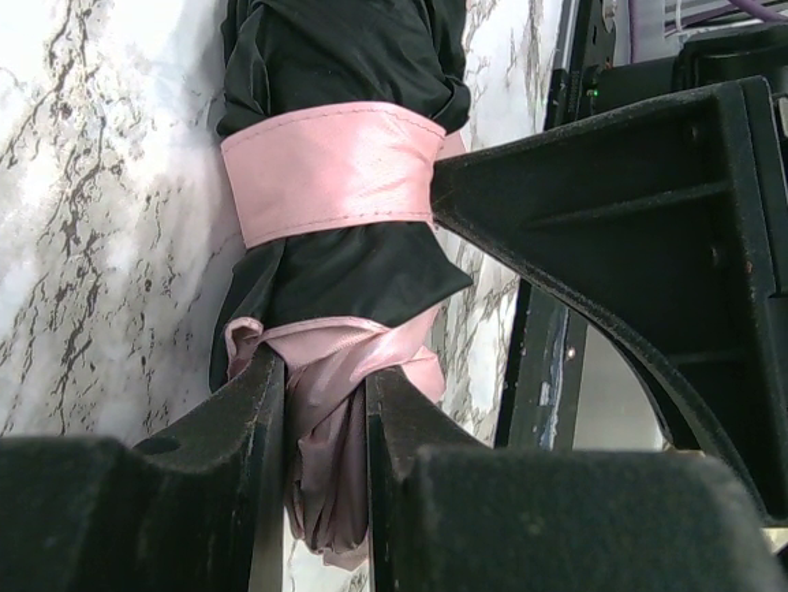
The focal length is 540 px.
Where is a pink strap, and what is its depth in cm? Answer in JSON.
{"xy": [346, 164], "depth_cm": 12.8}
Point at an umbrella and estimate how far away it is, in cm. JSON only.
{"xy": [346, 95], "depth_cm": 13.1}
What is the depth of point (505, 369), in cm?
32.8
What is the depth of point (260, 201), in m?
0.135
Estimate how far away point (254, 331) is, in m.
0.123
